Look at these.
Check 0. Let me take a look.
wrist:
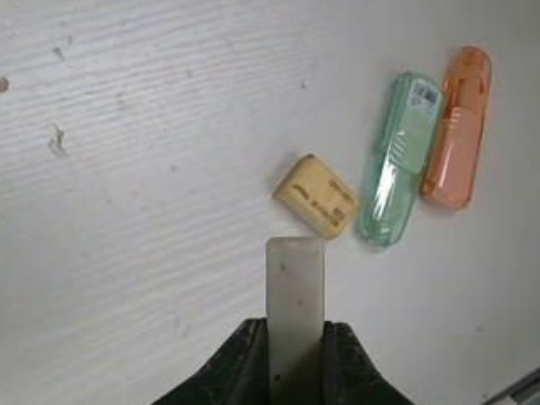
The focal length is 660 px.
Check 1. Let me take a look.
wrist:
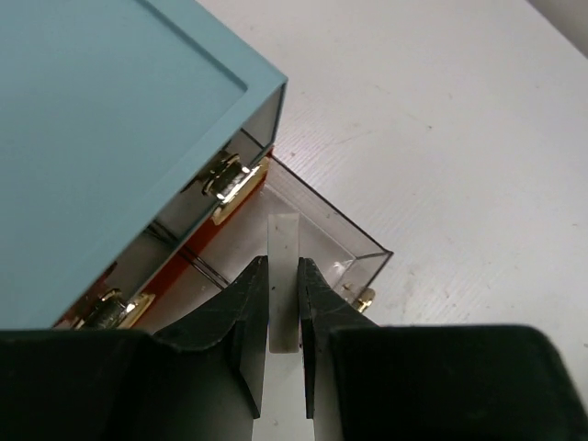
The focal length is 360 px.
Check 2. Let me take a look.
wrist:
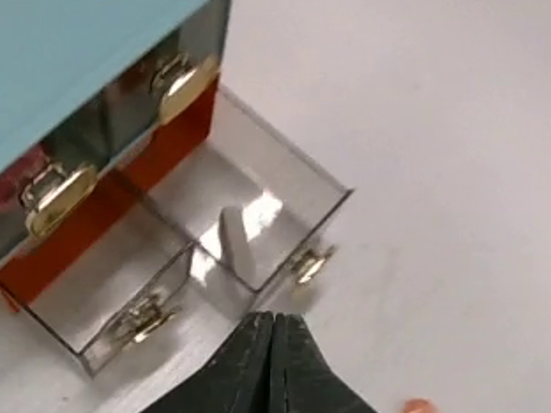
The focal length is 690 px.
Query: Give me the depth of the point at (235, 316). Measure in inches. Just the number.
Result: 16.1
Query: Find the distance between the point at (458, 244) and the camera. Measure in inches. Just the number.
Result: 17.8
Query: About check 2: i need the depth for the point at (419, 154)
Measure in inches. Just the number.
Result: 18.7
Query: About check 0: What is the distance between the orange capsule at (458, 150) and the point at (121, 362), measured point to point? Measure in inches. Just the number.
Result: 7.2
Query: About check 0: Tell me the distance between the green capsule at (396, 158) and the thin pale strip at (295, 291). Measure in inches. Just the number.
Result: 7.1
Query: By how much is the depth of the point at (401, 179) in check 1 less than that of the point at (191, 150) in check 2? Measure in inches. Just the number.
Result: 5.7
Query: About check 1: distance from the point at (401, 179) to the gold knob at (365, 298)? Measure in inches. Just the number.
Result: 4.6
